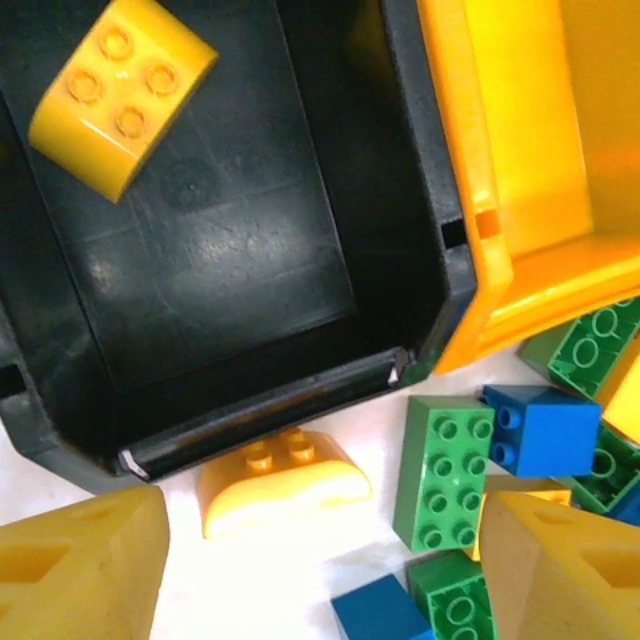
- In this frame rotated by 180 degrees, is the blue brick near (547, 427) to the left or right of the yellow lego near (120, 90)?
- Left
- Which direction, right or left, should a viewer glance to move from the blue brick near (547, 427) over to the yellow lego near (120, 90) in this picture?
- Left
